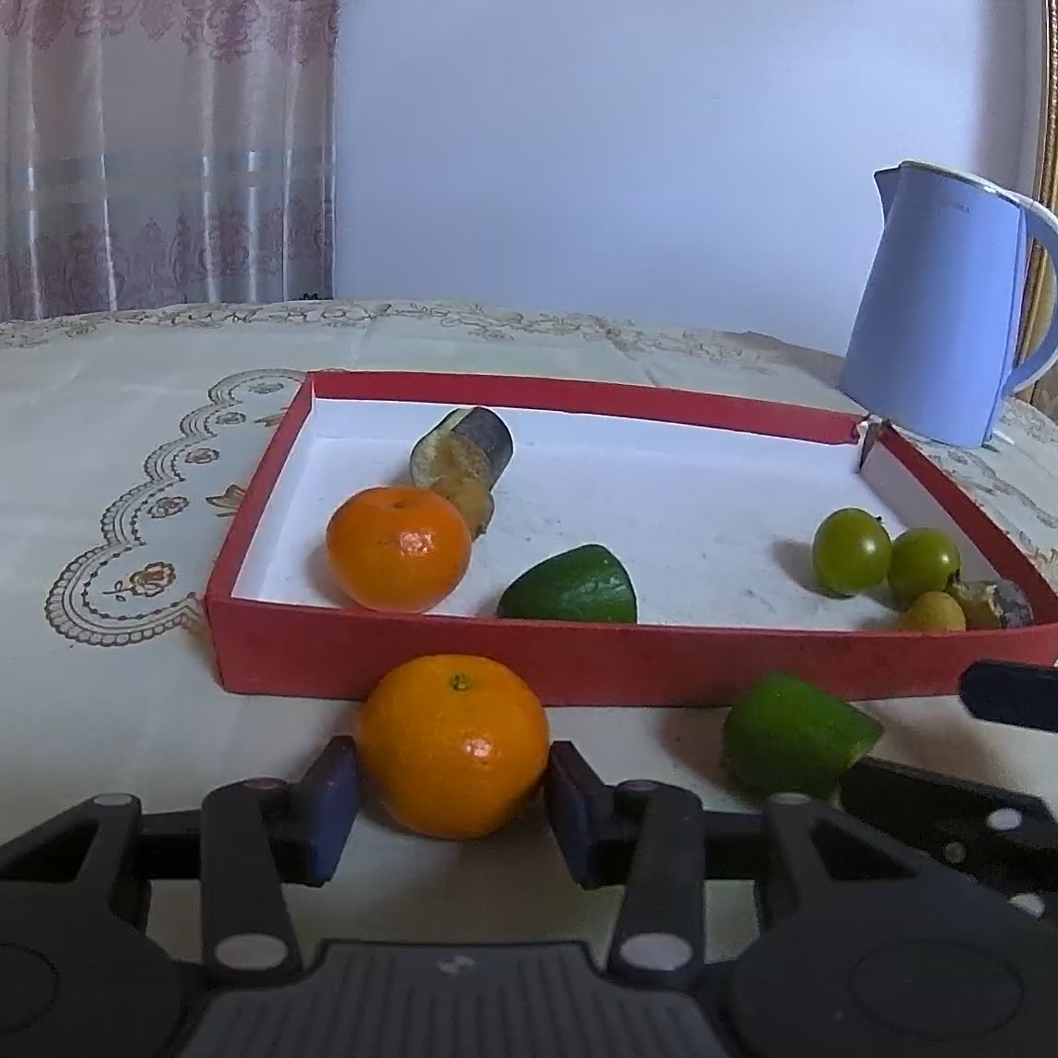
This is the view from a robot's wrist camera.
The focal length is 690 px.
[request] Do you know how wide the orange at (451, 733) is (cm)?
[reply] 4
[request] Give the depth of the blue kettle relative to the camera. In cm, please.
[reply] 43
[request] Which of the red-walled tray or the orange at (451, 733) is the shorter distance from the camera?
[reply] orange
